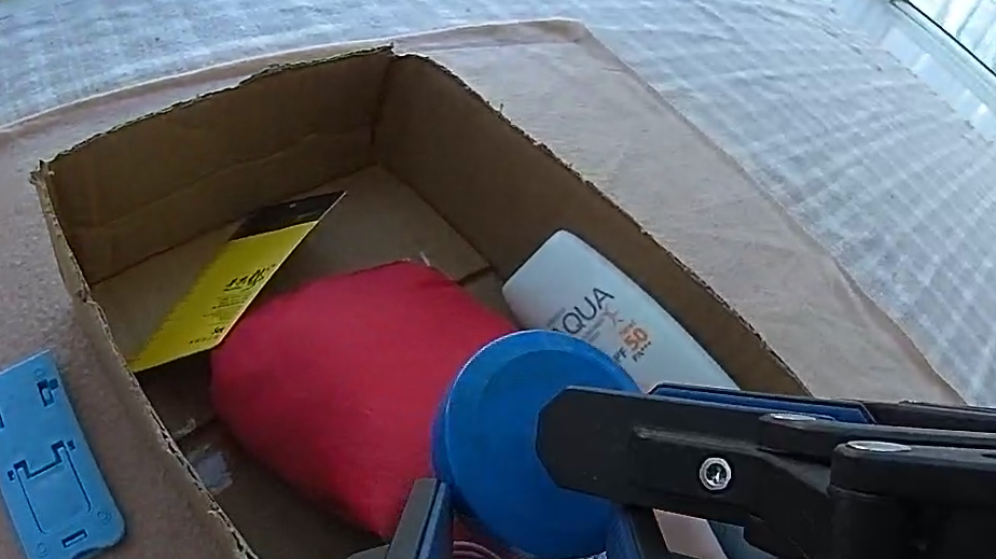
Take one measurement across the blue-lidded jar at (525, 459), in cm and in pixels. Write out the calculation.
Actual span ≈ 4.4 cm
Edge pixels: (507, 546), (552, 331)
Span in pixels = √((552 - 507)² + (546 - 331)²) = 220 px
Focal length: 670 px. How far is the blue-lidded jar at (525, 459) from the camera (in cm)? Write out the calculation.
Distance from the camera = focal length × actual span / span in pixels = 670 × 4.4 / 220 = 13.4 cm
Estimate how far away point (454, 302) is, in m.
0.227
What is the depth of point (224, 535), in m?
0.132
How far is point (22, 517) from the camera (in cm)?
15.9
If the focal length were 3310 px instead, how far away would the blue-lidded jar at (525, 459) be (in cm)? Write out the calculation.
Distance from the camera = focal length × actual span / span in pixels = 3310 × 4.4 / 220 = 66.2 cm
